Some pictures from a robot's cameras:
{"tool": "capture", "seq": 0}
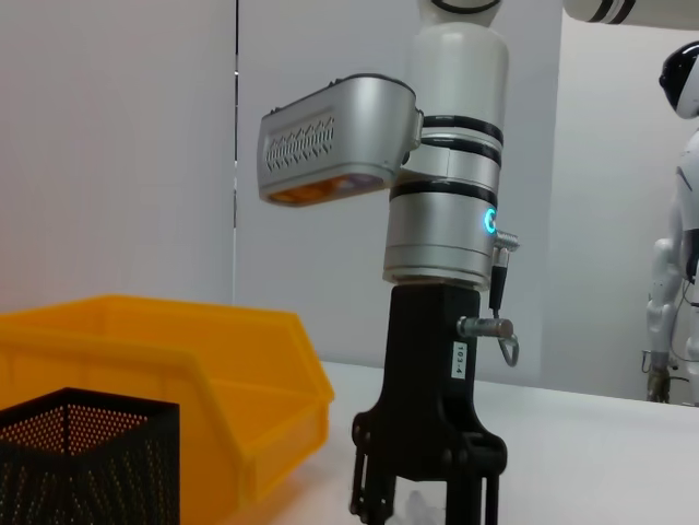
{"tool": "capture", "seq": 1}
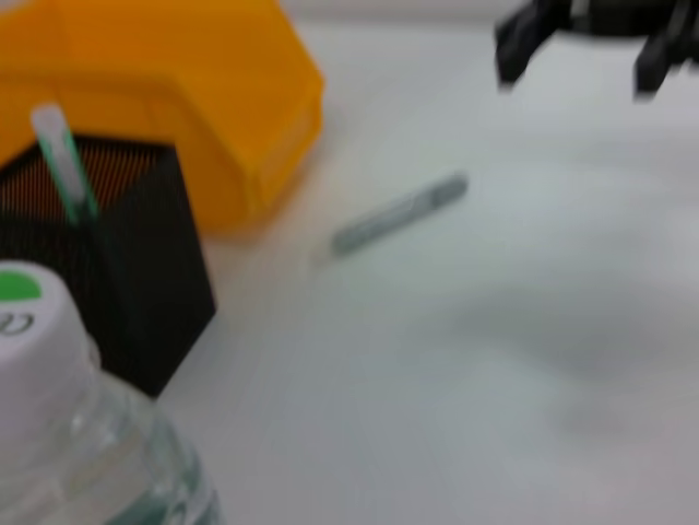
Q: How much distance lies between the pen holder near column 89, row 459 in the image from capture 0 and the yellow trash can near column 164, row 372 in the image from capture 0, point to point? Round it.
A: About 13 cm, straight-line.
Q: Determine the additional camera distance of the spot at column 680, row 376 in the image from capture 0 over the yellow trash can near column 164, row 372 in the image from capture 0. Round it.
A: Roughly 174 cm farther from the camera.
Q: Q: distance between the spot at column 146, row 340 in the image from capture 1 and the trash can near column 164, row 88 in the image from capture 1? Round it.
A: Somewhere around 14 cm.
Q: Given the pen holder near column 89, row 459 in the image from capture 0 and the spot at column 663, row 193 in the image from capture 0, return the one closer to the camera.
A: The pen holder near column 89, row 459 in the image from capture 0, I think.
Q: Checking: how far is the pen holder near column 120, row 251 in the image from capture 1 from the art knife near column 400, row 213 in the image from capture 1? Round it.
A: About 20 cm apart.
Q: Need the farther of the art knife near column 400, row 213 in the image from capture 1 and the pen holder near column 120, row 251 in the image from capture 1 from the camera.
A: It would be the art knife.
